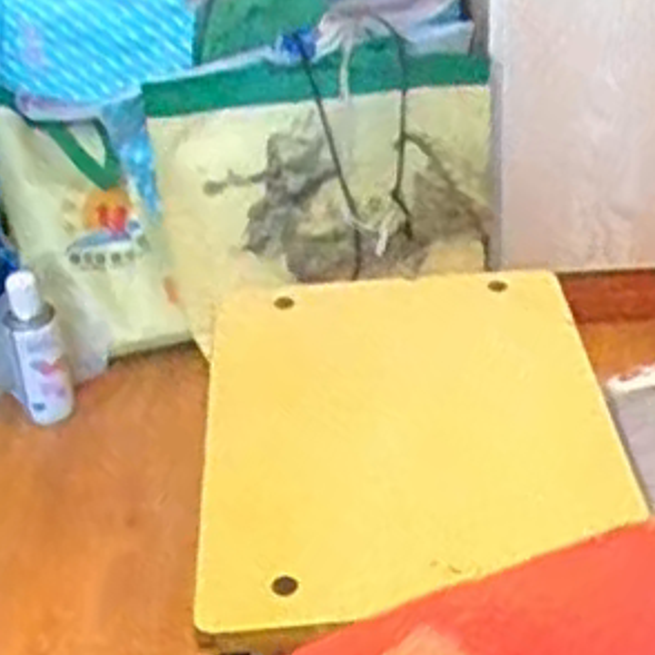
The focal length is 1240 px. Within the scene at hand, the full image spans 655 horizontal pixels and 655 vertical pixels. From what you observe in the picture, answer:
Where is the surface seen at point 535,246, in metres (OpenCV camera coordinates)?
(0.240, -0.094, 1.449)

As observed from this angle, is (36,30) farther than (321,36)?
Yes

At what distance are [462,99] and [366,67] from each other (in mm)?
121

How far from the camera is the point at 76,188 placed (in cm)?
151.2

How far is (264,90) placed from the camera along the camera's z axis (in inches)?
52.96

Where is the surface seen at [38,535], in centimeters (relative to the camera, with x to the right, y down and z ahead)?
(-31.9, 23.0, 135.4)

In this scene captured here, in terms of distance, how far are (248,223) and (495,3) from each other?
35.5 cm

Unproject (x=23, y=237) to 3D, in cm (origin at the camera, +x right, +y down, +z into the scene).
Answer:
(-37.2, -11.0, 151.0)

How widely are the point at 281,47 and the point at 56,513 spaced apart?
569mm

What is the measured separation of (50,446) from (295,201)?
0.40 meters

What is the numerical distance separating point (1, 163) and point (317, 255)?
1.314 feet

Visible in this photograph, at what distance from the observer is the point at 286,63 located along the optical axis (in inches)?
52.66

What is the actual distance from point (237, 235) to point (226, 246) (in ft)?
0.06

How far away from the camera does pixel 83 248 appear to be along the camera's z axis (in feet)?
4.78

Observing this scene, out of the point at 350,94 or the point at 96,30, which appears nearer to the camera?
the point at 350,94

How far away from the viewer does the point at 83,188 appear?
1.51 meters

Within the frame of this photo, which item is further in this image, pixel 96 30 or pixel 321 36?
pixel 96 30

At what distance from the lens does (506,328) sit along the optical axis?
0.86 meters

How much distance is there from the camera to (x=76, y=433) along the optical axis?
1.45 m

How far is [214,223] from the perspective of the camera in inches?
55.12

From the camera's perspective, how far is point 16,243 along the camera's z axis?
150.2cm
